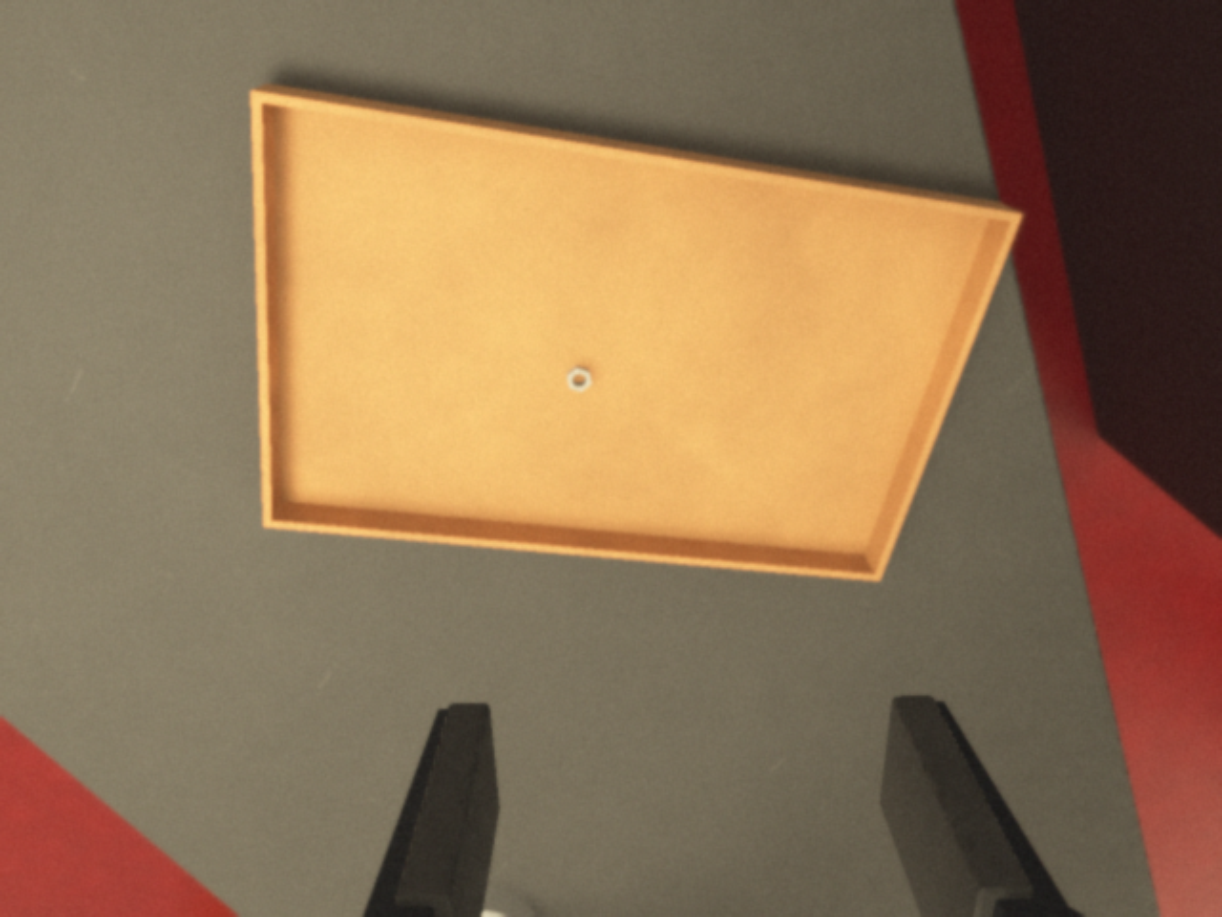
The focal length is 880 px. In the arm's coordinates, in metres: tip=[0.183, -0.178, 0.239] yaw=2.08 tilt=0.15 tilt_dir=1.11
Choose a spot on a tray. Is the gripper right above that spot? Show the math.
Tray: pixel (621, 272)
Where the gripper would land: (594, 288)
Error right in the image ≈ 0.012 m
Error up in the image ≈ 0.007 m
Image right, in the arm's axes = (cos(yaw), sin(yaw)) = (cos(2.08), sin(2.08)) = (-0.487, 0.873)
Image up, in the arm's axes = (-sin(yaw), cos(yaw)) = (-0.873, -0.487)
Move = error right * image right + error up * image up = 0.012 * (-0.487, 0.873) + 0.007 * (-0.873, -0.487) = (-0.012, 0.007) m
Target = tip + move = (0.183, -0.178) + (-0.012, 0.007) = (0.171, -0.171) m
Length of the move = sqrt((-0.012)^2 + 0.007^2) = 0.014 m
Lined up (within 0.02 m)? 0.014 < 0.02, so yes
